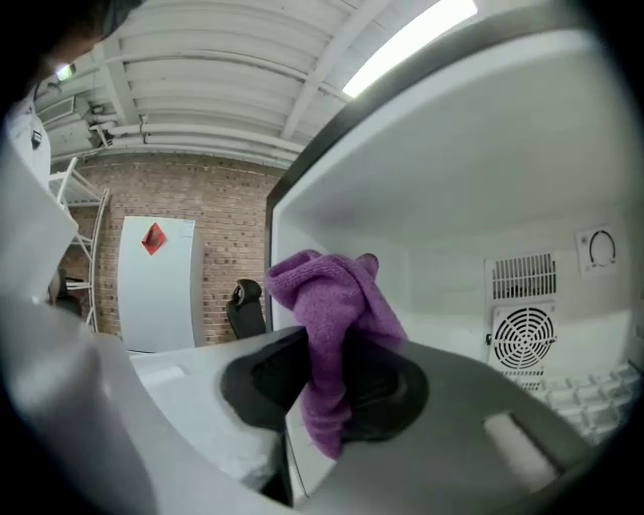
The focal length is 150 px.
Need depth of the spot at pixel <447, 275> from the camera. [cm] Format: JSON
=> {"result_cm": 17}
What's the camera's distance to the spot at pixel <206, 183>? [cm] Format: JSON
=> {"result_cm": 123}
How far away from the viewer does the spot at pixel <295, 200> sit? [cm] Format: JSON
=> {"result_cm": 9}
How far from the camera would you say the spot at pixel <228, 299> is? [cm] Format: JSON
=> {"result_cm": 126}
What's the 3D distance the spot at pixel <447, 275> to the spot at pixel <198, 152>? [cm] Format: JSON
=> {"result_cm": 209}
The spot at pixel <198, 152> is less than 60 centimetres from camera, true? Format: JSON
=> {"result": false}
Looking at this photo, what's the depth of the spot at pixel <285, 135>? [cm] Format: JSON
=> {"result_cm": 133}
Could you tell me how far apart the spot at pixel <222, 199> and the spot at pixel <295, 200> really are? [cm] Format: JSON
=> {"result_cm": 168}
